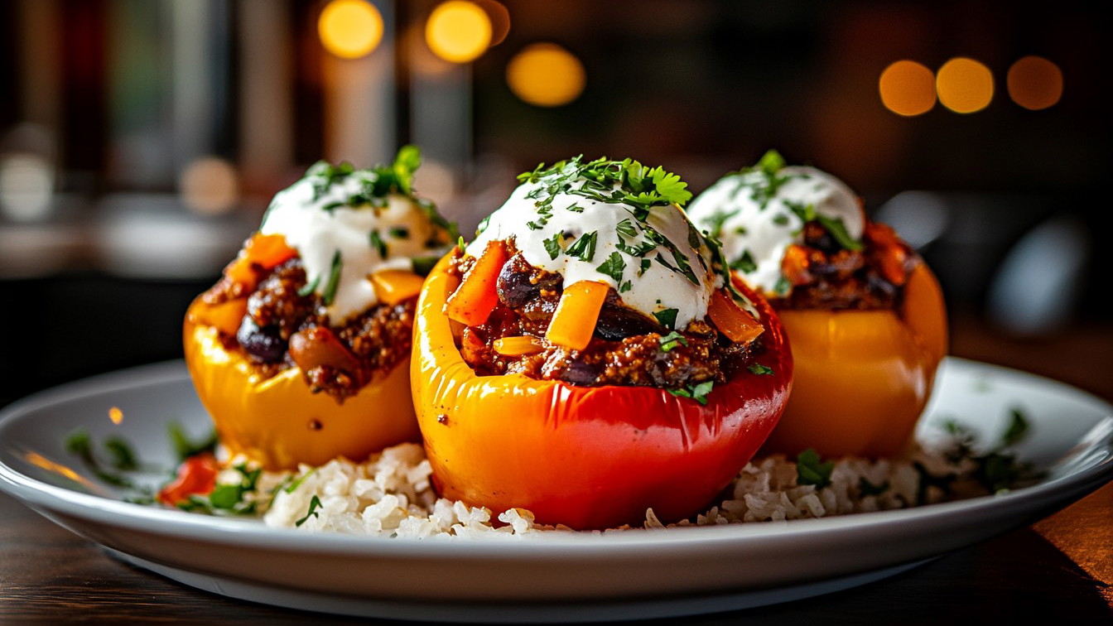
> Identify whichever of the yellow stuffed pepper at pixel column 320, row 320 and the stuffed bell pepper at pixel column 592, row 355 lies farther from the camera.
The yellow stuffed pepper is deeper.
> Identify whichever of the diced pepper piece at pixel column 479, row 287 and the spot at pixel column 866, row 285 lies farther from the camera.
The spot at pixel column 866, row 285 is deeper.
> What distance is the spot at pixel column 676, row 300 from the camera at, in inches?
Somewhere near 14 inches.
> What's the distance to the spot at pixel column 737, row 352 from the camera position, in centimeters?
About 36 centimeters.
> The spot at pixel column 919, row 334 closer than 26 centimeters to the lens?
no
